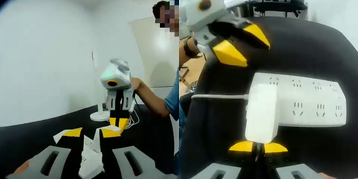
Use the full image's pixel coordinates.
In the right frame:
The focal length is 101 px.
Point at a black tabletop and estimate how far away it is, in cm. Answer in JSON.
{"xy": [334, 51], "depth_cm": 28.3}
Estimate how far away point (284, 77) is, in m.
0.20
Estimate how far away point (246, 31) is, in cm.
14.3
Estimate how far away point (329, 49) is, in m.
0.29
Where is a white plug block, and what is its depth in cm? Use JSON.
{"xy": [261, 113], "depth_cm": 11.2}
